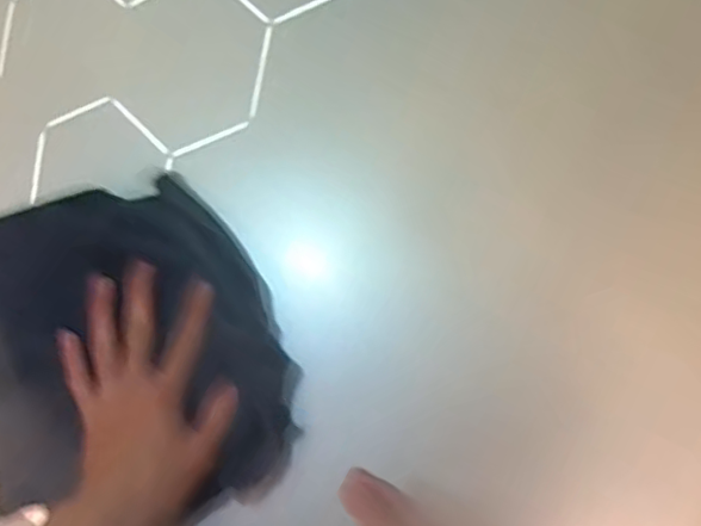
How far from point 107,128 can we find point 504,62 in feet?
3.096

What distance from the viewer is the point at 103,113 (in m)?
1.572

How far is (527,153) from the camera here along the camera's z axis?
5.110 feet

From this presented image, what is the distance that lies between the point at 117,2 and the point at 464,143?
3.065ft

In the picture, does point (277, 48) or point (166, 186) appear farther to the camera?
point (277, 48)

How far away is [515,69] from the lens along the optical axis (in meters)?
1.560

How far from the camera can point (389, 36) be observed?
5.228 feet

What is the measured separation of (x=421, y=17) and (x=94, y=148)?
2.723 ft

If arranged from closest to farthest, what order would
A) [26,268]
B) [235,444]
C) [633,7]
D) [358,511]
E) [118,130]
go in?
[358,511]
[235,444]
[26,268]
[633,7]
[118,130]

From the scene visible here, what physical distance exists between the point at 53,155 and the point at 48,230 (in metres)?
1.140

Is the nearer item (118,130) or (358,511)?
(358,511)

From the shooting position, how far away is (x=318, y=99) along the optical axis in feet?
5.402

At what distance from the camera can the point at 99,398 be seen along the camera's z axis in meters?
0.469

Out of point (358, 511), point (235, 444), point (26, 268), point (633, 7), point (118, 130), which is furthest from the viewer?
point (118, 130)

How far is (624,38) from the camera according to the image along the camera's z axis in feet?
4.869

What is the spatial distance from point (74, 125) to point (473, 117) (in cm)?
91.6

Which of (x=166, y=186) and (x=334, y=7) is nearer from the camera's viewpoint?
(x=166, y=186)

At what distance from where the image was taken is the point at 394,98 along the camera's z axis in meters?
1.615

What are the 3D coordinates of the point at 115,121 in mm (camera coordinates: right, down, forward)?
(-557, -336, 1605)

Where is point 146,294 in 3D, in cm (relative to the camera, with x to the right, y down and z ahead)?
(-14.5, 2.2, 48.0)

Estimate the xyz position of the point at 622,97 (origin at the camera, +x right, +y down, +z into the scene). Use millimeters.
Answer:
(599, -363, 1474)

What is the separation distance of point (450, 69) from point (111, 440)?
1.331 metres

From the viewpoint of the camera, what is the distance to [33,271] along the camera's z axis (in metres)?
0.515
